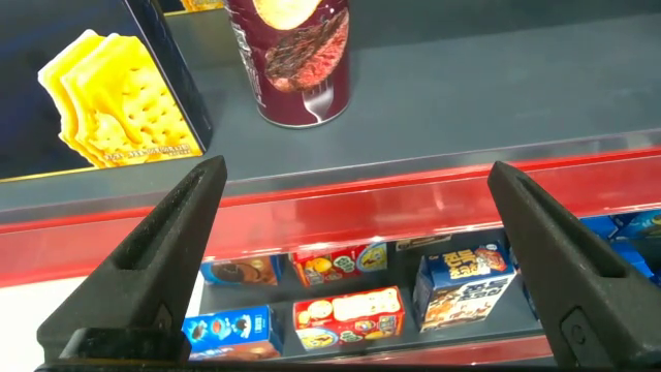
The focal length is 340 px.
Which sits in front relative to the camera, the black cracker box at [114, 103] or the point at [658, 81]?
black cracker box at [114, 103]
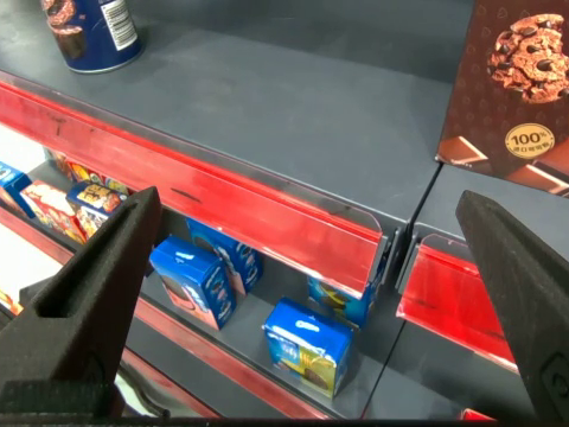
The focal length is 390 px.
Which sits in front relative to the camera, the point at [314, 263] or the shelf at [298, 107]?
point at [314, 263]
